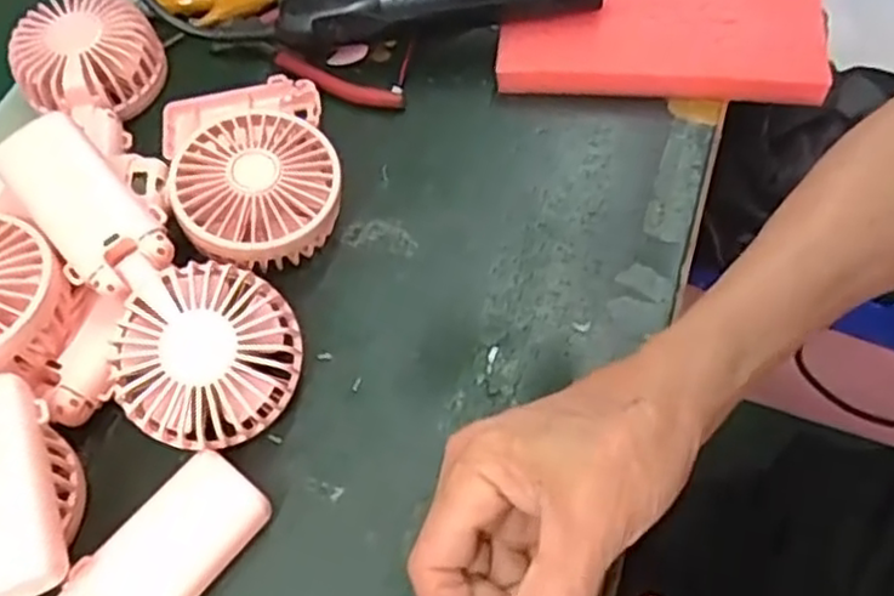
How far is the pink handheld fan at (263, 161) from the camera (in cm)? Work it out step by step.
Endpoints: (268, 80), (266, 269)
Actual size ≈ 10.8 cm
Size in pixels = √((268 - 266)² + (269 - 80)²) = 189 px
Focal length ≈ 790 px
Depth = focal length · actual size / size in pixels = 790 · 10.8 / 189 = 45.1 cm
